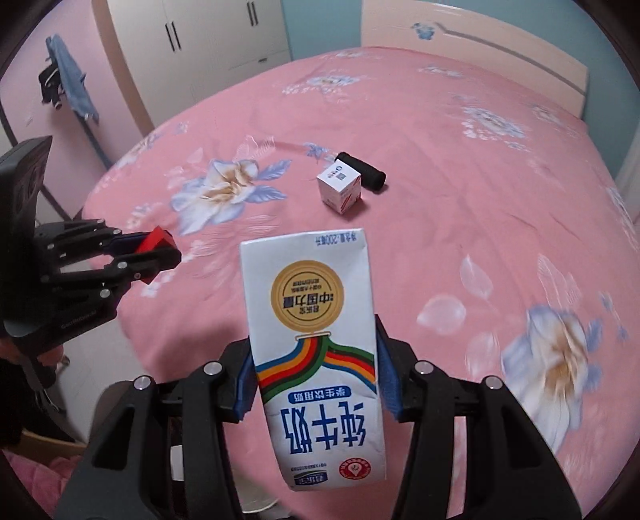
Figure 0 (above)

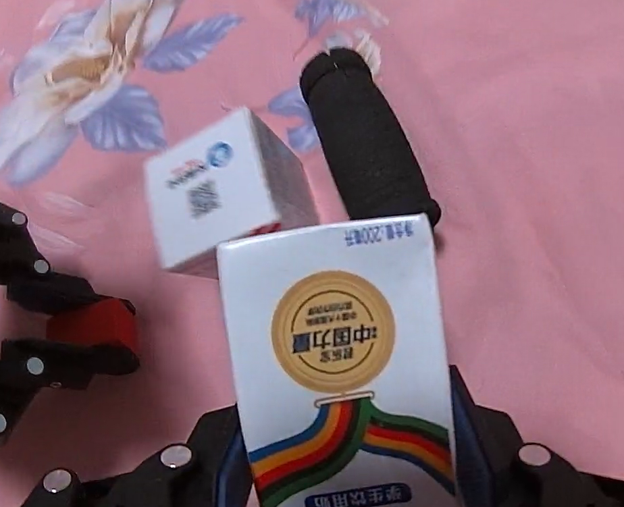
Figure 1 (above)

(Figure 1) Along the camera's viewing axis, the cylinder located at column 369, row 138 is 15.5 centimetres out.
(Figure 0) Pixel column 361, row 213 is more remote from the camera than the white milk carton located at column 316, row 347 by 25.5 centimetres.
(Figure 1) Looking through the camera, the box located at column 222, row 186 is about 13.4 centimetres away.
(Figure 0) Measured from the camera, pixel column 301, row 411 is 8.4 centimetres away.
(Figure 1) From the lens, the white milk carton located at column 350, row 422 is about 8.6 centimetres away.
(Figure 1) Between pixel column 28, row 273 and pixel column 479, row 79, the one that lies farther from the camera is pixel column 479, row 79.
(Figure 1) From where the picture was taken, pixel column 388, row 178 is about 14.9 centimetres away.
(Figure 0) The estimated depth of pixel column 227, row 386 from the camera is 7.2 centimetres.
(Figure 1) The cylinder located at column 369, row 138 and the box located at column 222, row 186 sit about 6.0 centimetres from each other.
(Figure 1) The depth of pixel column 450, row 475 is 8.3 centimetres.
